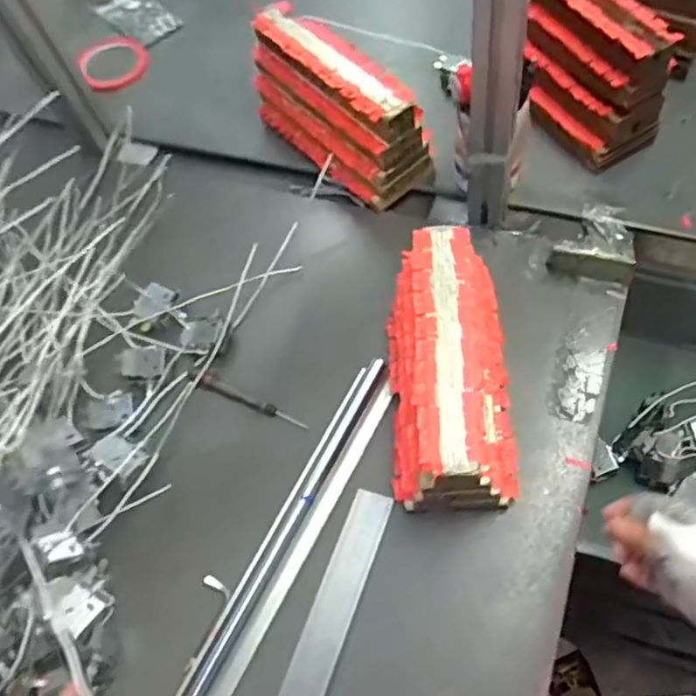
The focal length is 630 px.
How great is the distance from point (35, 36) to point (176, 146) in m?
0.189

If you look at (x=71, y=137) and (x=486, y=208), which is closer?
(x=486, y=208)

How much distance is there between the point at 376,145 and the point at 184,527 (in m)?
0.451

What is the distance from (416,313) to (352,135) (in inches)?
10.71

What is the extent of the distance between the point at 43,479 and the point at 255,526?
0.214m

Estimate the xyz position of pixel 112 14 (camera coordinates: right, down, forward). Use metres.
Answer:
(-0.338, -0.480, 1.023)

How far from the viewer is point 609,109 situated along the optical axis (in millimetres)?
704

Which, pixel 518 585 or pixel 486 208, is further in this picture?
pixel 486 208

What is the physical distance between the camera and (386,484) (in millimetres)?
605

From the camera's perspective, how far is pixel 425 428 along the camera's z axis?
1.655 ft

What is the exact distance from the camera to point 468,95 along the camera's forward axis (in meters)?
0.626

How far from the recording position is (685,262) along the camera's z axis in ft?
2.579

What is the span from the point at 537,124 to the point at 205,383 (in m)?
0.512

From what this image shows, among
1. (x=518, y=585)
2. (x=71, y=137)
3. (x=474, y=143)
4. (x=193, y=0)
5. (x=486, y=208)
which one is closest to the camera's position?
(x=518, y=585)

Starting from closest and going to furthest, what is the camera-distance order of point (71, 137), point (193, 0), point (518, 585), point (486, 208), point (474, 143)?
1. point (518, 585)
2. point (474, 143)
3. point (486, 208)
4. point (71, 137)
5. point (193, 0)

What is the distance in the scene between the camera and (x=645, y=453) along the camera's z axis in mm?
766

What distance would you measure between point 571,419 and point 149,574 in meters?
0.438

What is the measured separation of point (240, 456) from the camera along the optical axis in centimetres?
65.3

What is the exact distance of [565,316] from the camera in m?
0.666

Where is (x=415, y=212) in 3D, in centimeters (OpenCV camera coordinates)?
(8.6, -16.4, 79.3)

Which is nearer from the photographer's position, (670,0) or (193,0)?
(670,0)

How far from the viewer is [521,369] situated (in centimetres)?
63.4

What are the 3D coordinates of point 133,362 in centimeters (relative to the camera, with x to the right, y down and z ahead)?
(-22.3, 1.9, 69.3)
